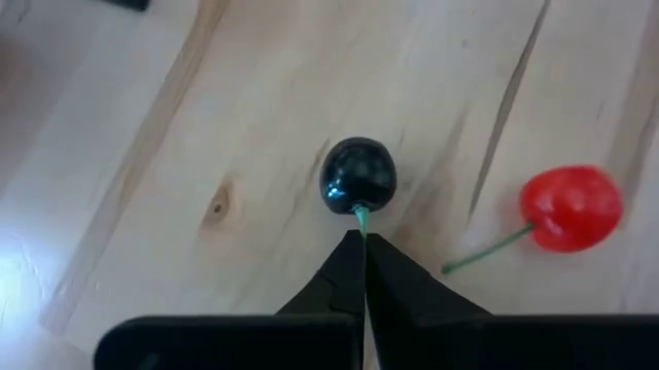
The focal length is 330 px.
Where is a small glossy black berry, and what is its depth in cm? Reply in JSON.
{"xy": [358, 176], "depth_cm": 9.8}
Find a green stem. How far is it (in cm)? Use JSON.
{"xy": [488, 250], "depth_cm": 10.7}
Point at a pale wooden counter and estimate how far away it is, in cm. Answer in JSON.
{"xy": [165, 154], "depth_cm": 13.2}
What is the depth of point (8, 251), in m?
0.133
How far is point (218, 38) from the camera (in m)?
0.139
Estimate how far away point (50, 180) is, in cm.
13.7
